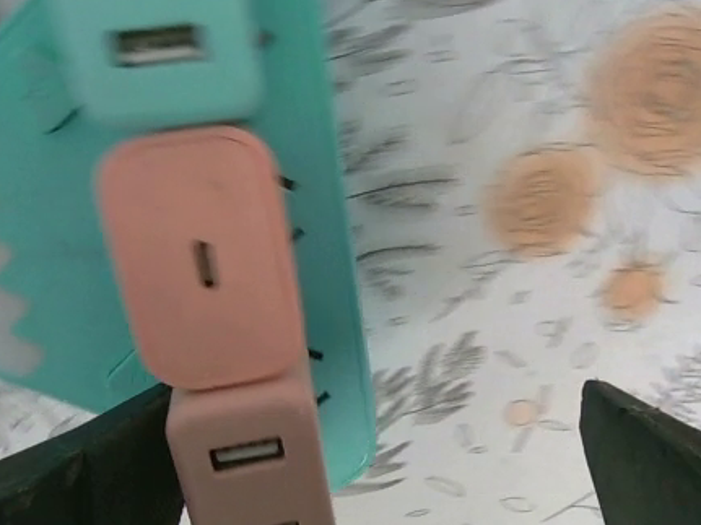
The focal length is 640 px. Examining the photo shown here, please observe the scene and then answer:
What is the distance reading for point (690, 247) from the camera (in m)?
0.175

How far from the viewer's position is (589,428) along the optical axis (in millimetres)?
136

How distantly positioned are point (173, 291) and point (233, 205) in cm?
1.6

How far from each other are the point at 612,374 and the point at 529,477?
0.043m

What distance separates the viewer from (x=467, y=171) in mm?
173

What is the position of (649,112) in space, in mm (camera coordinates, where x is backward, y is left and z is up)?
(-166, -79, 39)

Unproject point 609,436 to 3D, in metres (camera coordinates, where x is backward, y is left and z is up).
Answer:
(-0.123, -0.052, -0.035)

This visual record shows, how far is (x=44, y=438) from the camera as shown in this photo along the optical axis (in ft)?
0.668

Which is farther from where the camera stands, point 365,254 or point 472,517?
point 472,517

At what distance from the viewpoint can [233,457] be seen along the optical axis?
104mm

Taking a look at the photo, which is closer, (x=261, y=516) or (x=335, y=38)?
(x=261, y=516)

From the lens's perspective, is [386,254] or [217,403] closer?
[217,403]

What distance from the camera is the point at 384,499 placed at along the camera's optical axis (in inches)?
7.98

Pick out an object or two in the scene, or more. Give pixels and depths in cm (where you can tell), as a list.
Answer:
- pastel socket strip (202, 269): 9.7 cm
- teal plate (326, 164)

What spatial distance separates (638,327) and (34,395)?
0.607 ft

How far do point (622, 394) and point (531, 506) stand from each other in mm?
92

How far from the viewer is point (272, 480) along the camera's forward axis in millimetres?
104

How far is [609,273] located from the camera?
178mm
